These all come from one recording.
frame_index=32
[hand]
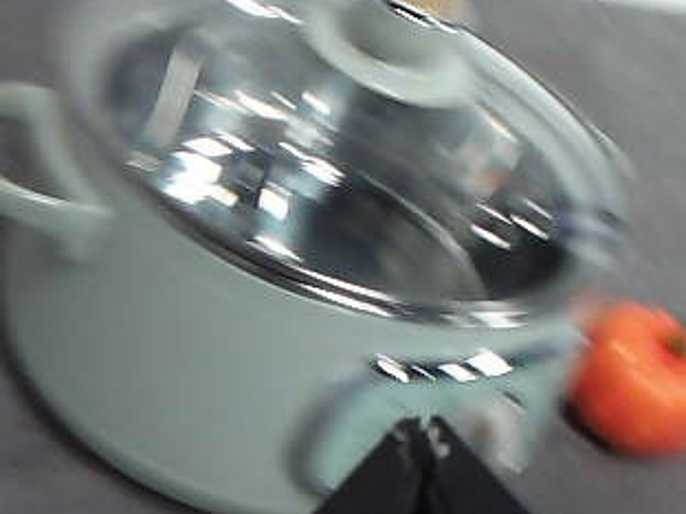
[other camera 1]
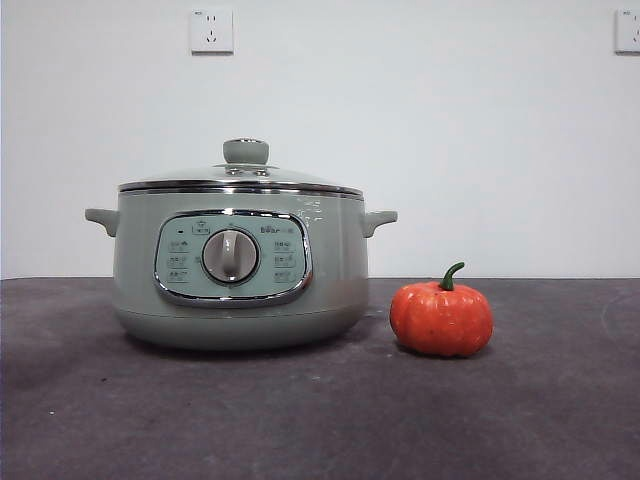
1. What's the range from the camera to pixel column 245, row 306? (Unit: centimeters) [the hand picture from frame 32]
32.6
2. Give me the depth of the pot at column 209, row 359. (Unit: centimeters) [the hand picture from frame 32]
34.3
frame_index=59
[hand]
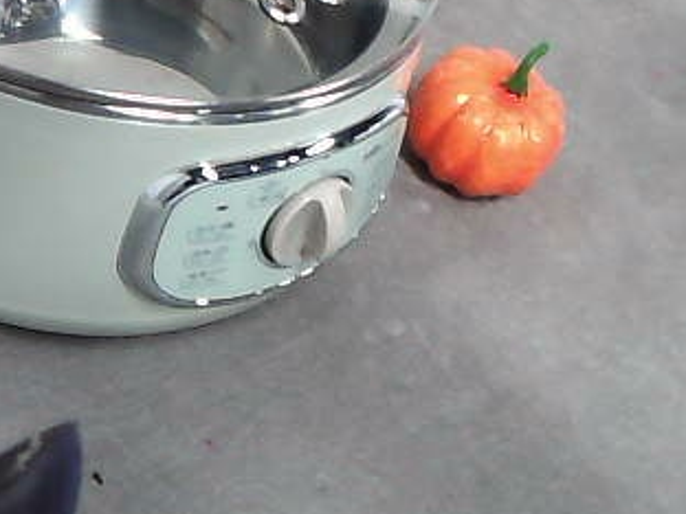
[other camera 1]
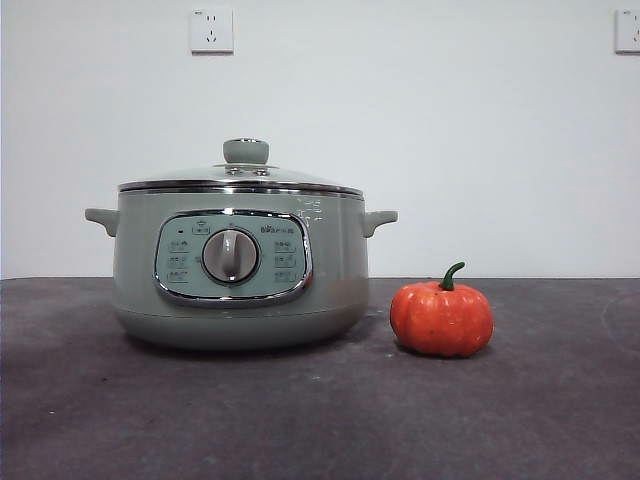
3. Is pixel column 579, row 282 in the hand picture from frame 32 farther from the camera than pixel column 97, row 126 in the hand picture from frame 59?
yes
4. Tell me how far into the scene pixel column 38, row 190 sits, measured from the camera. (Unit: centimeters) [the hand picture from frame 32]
37.5
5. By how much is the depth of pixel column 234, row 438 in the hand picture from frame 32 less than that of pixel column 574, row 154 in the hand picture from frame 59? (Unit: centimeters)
21.5
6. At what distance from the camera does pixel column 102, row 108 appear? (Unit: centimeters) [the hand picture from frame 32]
35.3
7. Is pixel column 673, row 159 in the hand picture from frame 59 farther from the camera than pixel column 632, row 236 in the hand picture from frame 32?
no
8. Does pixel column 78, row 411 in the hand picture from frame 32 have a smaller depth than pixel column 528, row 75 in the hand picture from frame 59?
yes
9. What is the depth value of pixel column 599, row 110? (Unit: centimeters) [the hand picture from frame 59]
60.8
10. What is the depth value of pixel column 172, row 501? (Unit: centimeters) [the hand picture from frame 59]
37.6
